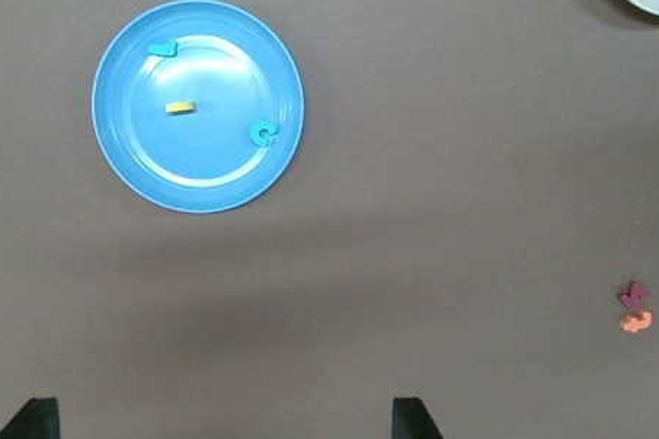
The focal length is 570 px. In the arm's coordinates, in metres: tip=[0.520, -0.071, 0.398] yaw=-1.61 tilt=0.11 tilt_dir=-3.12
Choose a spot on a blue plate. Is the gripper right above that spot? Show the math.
Blue plate: pixel (195, 96)
Where the gripper would land: (250, 184)
Gap right in the image ≈ -0.050 m
Gap up in the image ≈ 0.084 m
Image right, in the arm's axes = (cos(yaw), sin(yaw)) = (cos(-1.61), sin(-1.61)) = (-0.039, -0.999)
Image up, in the arm's axes = (-sin(yaw), cos(yaw)) = (0.999, -0.039)
Move = gap right × image right + gap up × image up = -0.050 × (-0.039, -0.999) + 0.084 × (0.999, -0.039) = (0.086, 0.047) m
New position = tip + move = (0.520, -0.071) + (0.086, 0.047) = (0.606, -0.024) m
Length of the move = √(0.086² + 0.047²) = 0.098 m
Lined up (within 0.02 m)? 0.098 ≥ 0.02, so no
